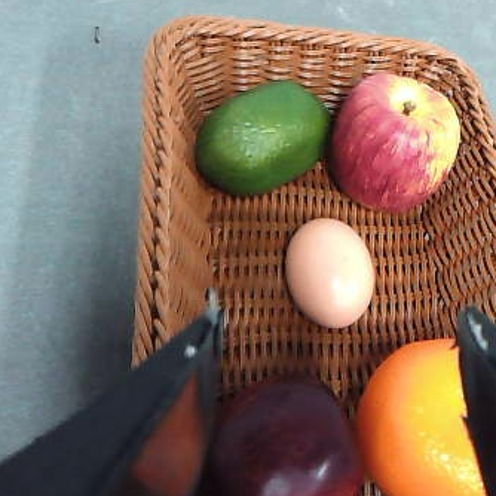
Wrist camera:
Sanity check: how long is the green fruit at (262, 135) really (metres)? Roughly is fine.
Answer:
Around 0.08 m long.
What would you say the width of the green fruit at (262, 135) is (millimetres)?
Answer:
Looks like 52 mm.
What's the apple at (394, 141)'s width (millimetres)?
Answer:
I'd say 69 mm.
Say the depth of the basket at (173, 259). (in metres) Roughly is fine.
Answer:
Approximately 0.30 m.
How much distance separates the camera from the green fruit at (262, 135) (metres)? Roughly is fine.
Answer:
0.35 m from the camera.
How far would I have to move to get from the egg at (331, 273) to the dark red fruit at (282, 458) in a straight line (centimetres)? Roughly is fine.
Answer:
approx 10 cm
